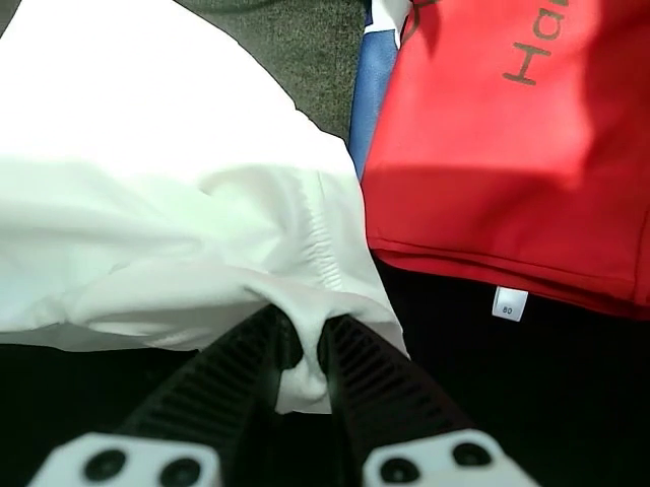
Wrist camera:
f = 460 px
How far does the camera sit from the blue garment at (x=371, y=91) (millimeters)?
228

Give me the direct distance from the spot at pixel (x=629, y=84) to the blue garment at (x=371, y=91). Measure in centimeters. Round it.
11

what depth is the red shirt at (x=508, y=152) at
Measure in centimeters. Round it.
20

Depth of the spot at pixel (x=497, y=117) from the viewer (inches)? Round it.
8

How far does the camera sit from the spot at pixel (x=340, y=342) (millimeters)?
118

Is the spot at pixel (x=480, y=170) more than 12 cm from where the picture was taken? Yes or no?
yes

